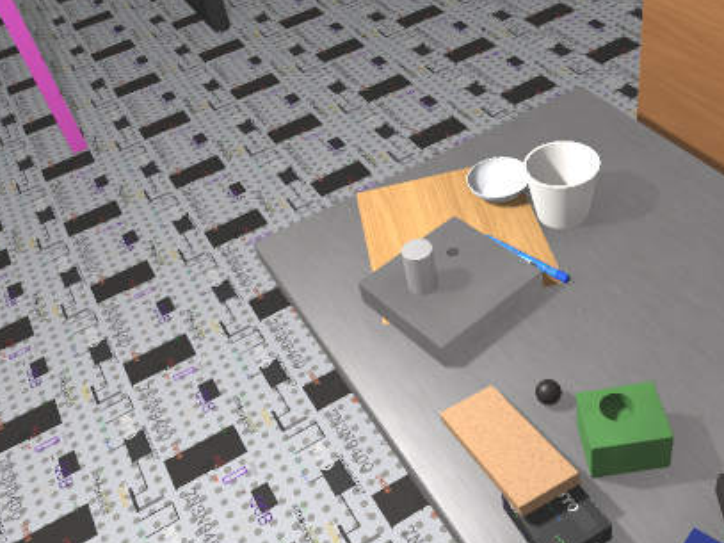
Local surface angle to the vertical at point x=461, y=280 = 90 degrees
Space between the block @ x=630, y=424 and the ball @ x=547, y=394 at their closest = 2.5 centimeters
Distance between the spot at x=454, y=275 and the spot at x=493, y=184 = 20.3 centimeters
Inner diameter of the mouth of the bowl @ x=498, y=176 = 8.1 centimeters
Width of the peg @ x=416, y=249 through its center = 3.4 centimeters
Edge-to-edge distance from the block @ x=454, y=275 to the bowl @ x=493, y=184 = 5.5 centimeters
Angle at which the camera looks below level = 43 degrees
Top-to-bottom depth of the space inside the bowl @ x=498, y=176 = 2.3 centimeters
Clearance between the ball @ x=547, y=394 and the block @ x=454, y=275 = 9.7 centimeters
